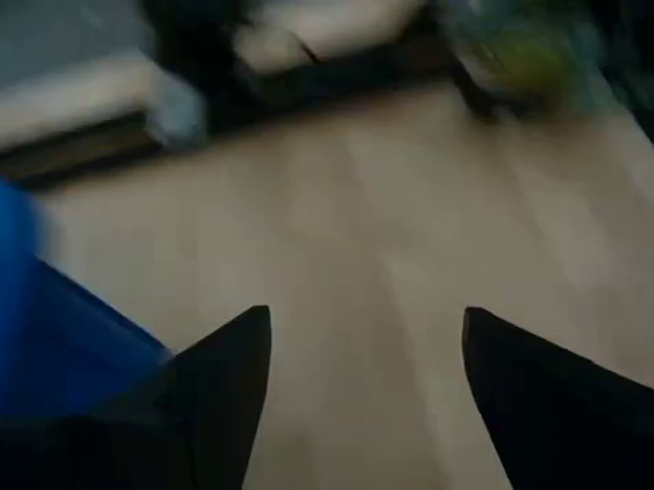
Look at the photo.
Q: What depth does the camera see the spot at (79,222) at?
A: 458 mm
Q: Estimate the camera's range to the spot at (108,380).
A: 243 mm
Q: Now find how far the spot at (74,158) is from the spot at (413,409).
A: 445 mm
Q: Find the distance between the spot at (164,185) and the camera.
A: 459 mm
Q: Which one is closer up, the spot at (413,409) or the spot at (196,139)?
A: the spot at (413,409)
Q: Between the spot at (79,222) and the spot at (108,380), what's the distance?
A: 272 mm
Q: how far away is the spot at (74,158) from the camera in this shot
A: 495 mm
